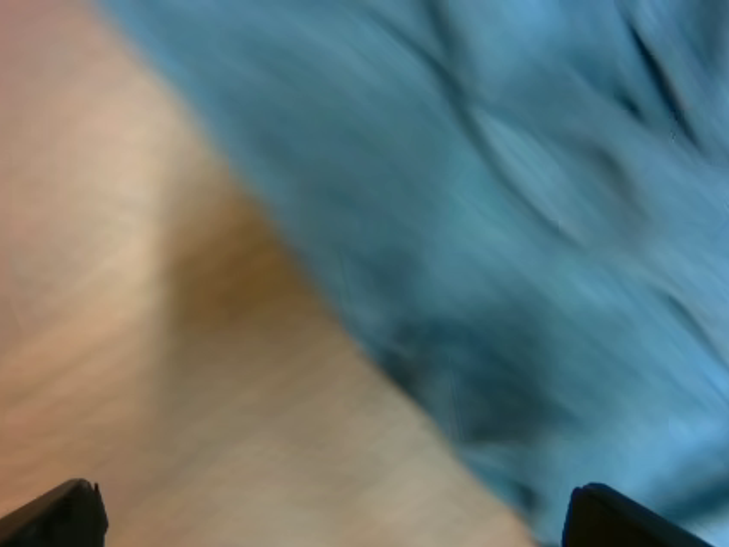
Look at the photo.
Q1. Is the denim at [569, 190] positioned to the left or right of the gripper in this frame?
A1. right

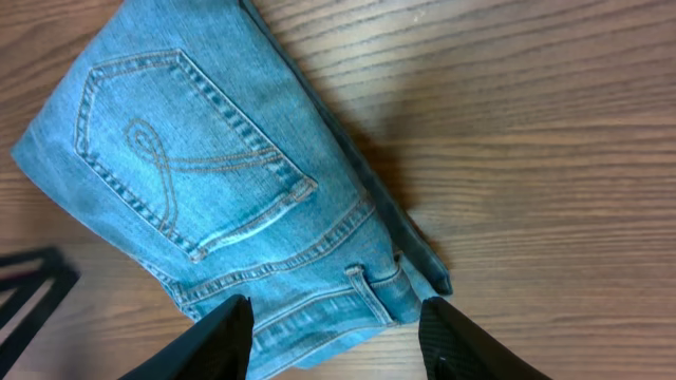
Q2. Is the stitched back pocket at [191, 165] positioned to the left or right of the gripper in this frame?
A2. left

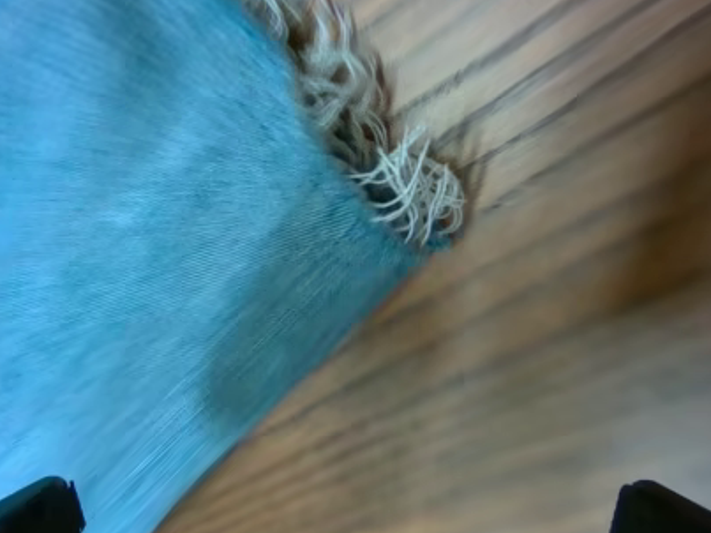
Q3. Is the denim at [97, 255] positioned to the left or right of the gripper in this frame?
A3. left

